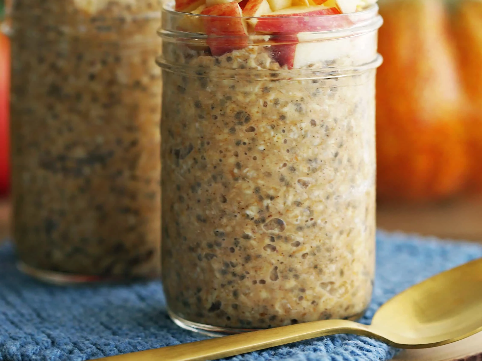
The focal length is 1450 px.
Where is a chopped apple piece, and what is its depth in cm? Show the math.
Pixel: (299, 21)
Opposite edges: (256, 24), (349, 21)
Span in the image = √((349 - 256)² + (24 - 21)²) = 93 px
Physical span ≈ 2.9 cm
Depth = focal length × physical span / span in the image = 1450 × 2.9 / 93 = 45.2 cm
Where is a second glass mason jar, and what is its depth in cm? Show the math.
Pixel: (268, 168)
Opposite edges: (261, 327), (275, 14)
Span in the image = √((275 - 261)² + (327 - 14)²) = 313 px
Physical span ≈ 10.1 cm
Depth = focal length × physical span / span in the image = 1450 × 10.1 / 313 = 46.8 cm
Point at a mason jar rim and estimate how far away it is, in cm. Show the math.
Pixel: (347, 20)
Opposite edges: (163, 23), (381, 23)
Span in the image = 381 - 163 = 218 px
Physical span ≈ 7.1 cm
Depth = focal length × physical span / span in the image = 1450 × 7.1 / 218 = 47.2 cm
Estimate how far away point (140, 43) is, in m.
0.537
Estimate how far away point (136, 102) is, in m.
0.539
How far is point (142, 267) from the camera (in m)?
0.551
